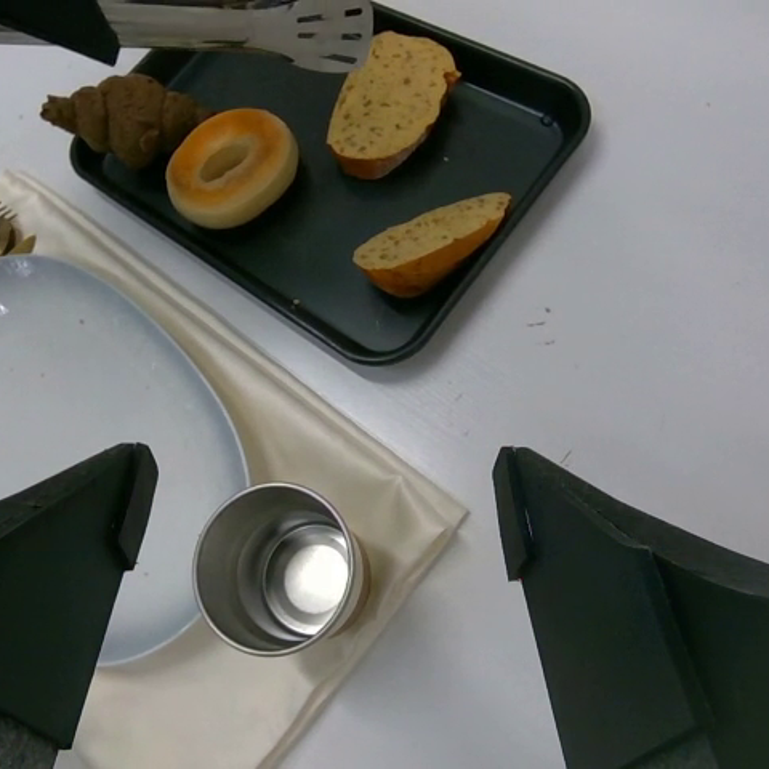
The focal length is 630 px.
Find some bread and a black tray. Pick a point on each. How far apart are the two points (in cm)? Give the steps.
Bread: pixel (391, 100), depth ≈ 43.5 cm
Black tray: pixel (300, 241), depth ≈ 44.1 cm
Gap across the image ≈ 11.6 cm
Depth gap = 44.1 − 43.5 = 0.6 cm
Total distance = √(gap across the image² + depth gap²) = √(11.6² + 0.6²) = 11.6 cm
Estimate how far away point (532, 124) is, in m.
0.431
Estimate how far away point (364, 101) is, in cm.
44.0
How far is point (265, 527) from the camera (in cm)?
32.7
